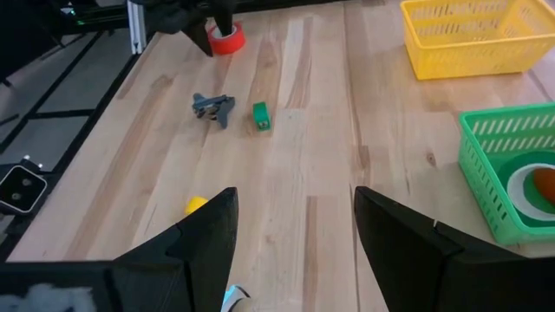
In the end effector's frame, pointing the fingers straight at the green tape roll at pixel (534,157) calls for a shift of 19.9 centimeters to the right and 2.6 centimeters down.
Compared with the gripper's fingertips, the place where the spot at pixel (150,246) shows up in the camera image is lower.
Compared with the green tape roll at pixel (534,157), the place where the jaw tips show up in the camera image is lower.
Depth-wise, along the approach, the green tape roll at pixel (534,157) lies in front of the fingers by 11.6 centimeters.
